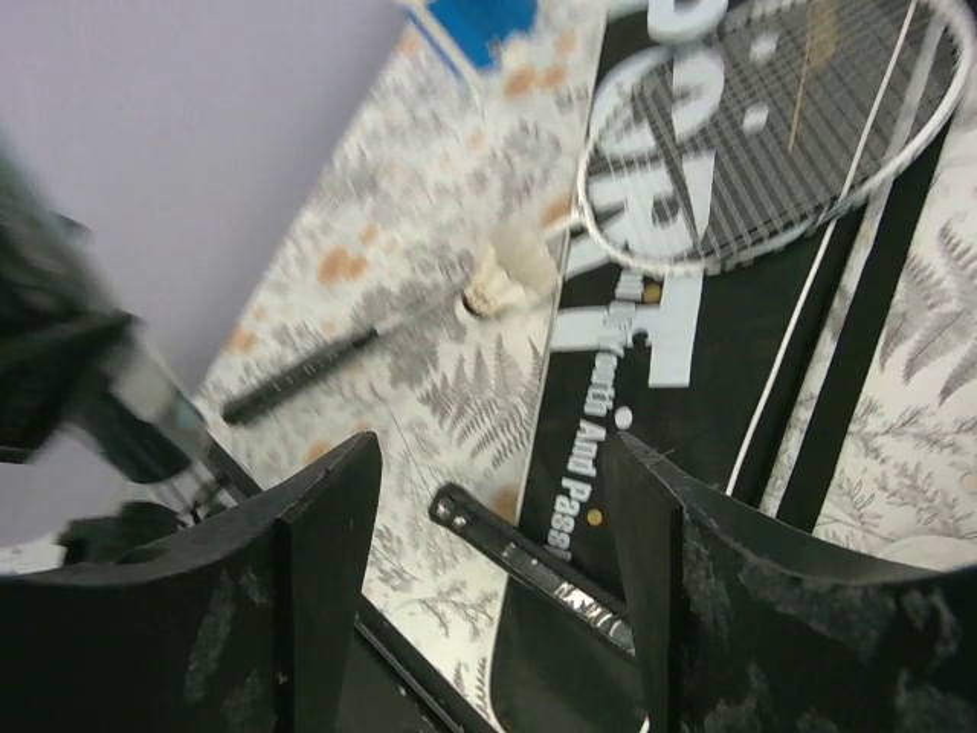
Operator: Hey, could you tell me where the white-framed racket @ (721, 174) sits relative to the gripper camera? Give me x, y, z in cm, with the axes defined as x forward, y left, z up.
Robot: 39.5, -15.0, 13.2
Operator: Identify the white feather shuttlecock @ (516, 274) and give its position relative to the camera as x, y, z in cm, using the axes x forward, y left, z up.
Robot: 45.1, -1.7, 7.4
